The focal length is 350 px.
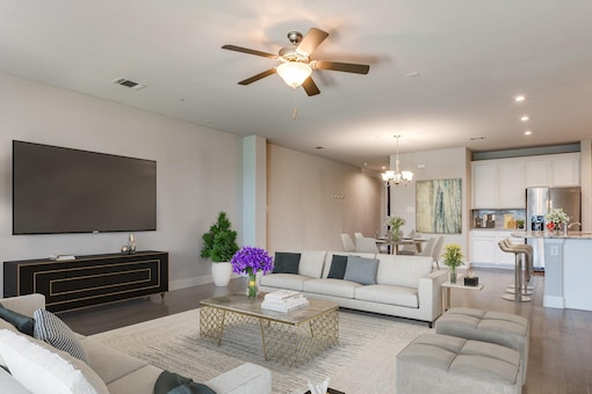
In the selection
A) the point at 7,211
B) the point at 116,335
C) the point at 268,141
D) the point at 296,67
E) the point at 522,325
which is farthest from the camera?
the point at 268,141

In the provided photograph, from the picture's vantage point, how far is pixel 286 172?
8.85 meters

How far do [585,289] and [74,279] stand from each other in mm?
6821

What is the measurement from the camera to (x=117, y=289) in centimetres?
494

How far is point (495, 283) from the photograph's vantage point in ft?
21.1

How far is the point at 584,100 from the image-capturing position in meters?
4.99

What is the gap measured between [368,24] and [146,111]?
4.17 m

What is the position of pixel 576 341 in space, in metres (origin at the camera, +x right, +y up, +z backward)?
(2.91, -1.50, -3.40)

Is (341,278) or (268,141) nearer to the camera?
(341,278)

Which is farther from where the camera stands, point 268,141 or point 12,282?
point 268,141

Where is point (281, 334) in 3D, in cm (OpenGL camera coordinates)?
(-15, -147, -367)

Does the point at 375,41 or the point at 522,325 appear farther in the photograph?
the point at 375,41

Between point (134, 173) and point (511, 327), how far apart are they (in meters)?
5.43

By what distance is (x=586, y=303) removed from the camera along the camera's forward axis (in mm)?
4575

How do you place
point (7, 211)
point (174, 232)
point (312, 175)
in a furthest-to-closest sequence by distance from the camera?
1. point (312, 175)
2. point (174, 232)
3. point (7, 211)

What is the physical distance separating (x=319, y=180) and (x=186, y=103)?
5.13 meters

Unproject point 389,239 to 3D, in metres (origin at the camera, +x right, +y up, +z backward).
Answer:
(1.97, -0.89, -7.19)

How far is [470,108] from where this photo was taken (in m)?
5.50

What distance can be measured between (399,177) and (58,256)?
20.2ft

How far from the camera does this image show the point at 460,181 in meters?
8.53

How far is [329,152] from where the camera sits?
9374mm

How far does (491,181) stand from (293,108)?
19.8ft

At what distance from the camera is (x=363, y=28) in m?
3.28
